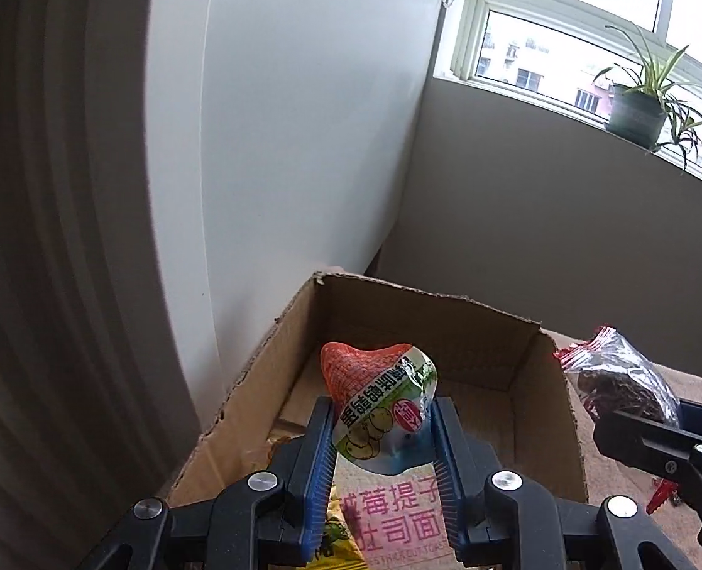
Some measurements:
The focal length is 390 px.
**Question:** How far apart are the spot at column 426, row 488 and the cardboard box at column 555, row 394 in real space, point to point? (in mm) Leave out the unit.
**Answer:** 104

**Question:** Is it the cardboard box at column 555, row 394 or the spot at column 137, row 430 that's farther from the camera?
**Answer:** spot at column 137, row 430

**Question:** Need to know the nearer one: the spot at column 269, row 397 or the spot at column 120, row 482.
**Answer:** spot at column 269, row 397

**Question:** distance from camera to the spot at column 148, row 344? (in mm) Leave out the unit.
**Answer:** 183

**Question:** When you look at this picture and think about how far things are from the camera, which would you say is nearer, the spot at column 182, row 404 or the spot at column 244, row 66?
**Answer:** spot at column 244, row 66

**Question:** How far away from the viewer does the spot at column 426, row 488 sit? (in mm) Leave out the unit.
**Answer:** 155

